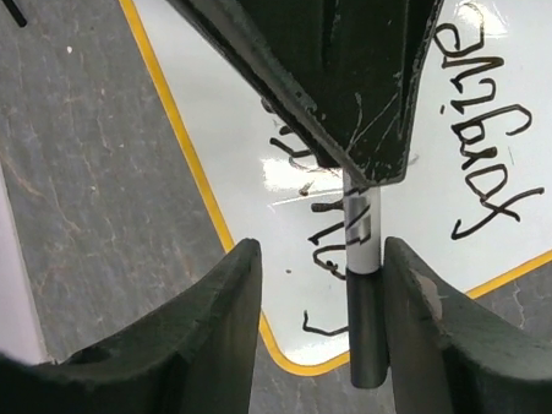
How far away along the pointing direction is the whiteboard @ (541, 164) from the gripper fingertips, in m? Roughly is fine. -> The whiteboard @ (541, 164): 0.13 m.
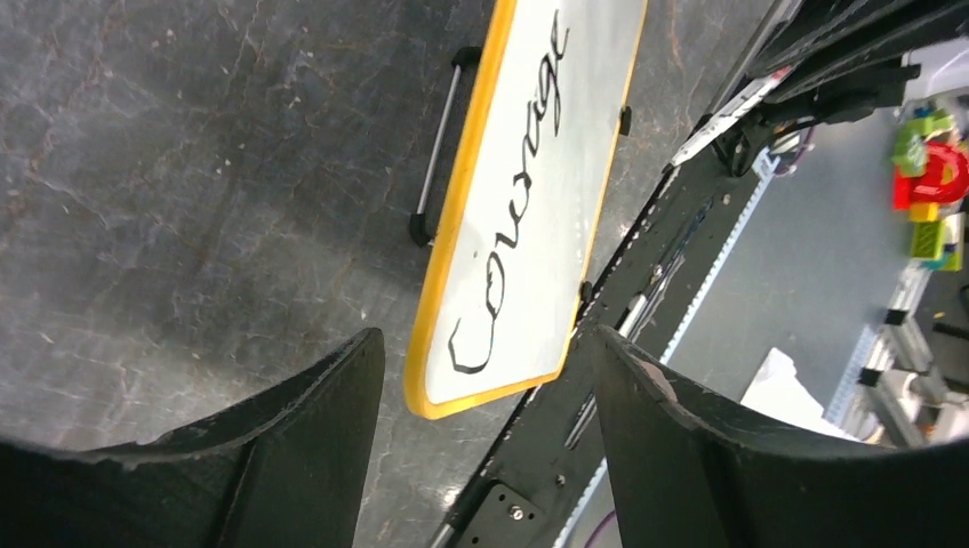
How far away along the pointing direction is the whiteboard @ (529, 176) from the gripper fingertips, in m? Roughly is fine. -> The whiteboard @ (529, 176): 0.10 m.
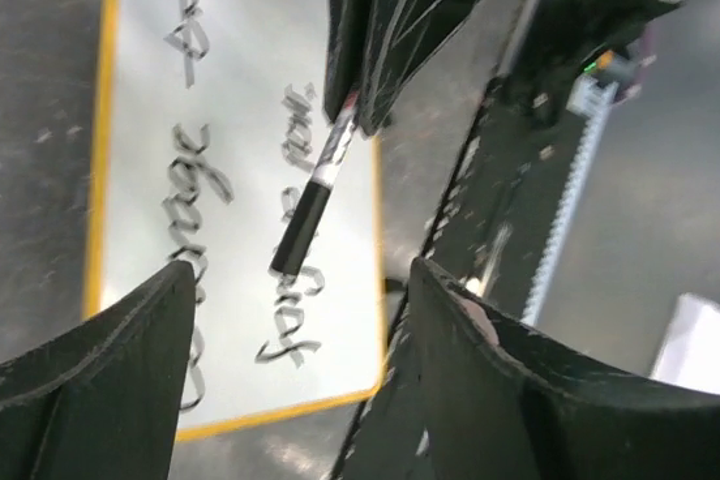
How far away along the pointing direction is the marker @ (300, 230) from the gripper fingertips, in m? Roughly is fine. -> The marker @ (300, 230): 0.05 m.
